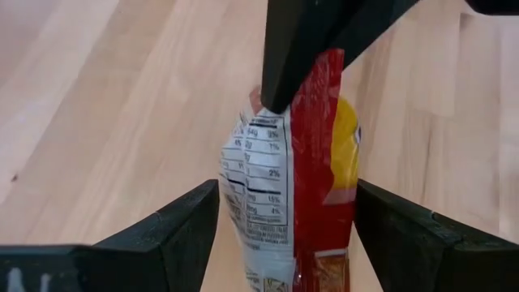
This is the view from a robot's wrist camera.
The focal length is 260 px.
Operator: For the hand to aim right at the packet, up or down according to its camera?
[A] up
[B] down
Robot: A
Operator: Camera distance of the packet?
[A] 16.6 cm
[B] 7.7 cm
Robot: B
